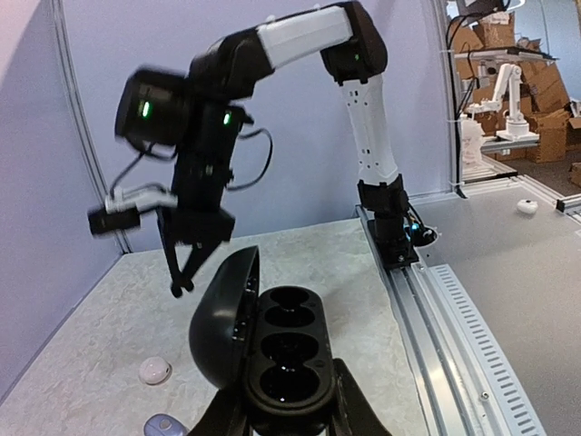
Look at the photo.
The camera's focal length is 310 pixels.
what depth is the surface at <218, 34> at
0.669 m.
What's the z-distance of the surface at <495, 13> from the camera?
0.474 m.
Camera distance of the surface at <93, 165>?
0.809 m.
